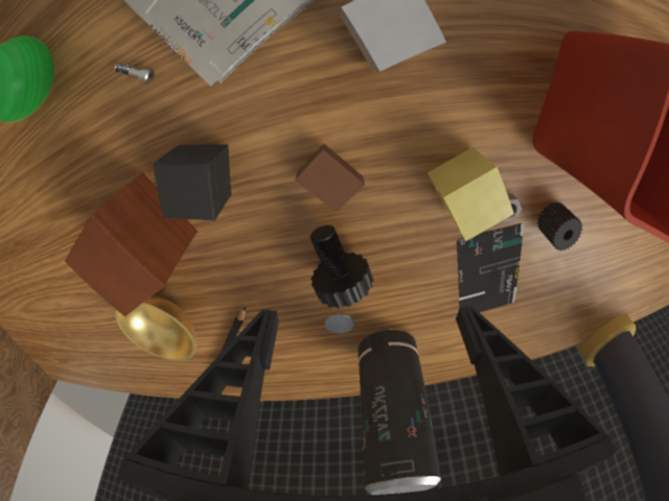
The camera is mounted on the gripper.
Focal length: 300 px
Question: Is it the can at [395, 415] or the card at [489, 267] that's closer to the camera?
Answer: The can.

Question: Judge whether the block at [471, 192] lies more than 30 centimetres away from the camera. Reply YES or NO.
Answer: NO.

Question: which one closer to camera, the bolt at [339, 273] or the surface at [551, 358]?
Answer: The bolt at [339, 273].

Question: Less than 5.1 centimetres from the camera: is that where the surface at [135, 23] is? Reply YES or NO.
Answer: NO.

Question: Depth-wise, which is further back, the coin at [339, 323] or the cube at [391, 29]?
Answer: The coin.

